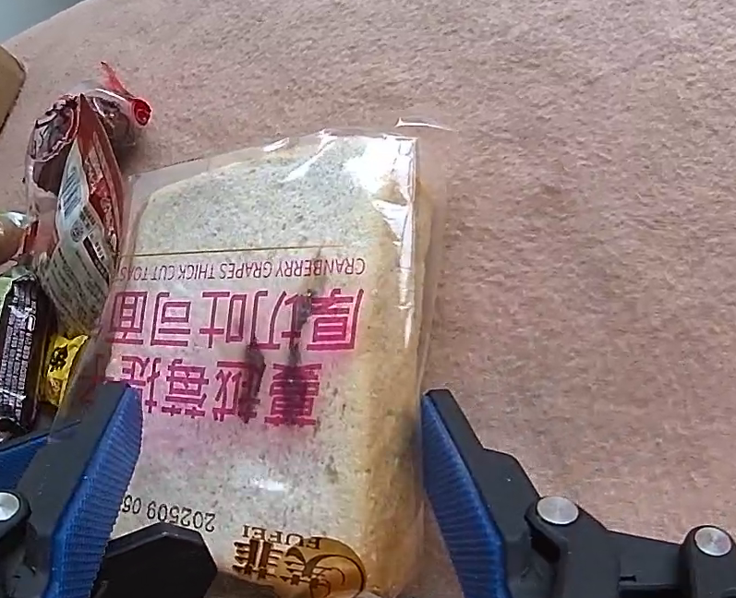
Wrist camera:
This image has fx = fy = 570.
Does this frame include the pink cloth? Answer: yes
Length of the straight line joining the spot at pixel (566, 471) and the bread packet at (278, 352)? Answer: 0.069 m
camera to the spot at pixel (464, 549) distance pls Answer: 0.086 m
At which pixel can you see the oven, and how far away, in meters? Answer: I don't see any oven in this image.
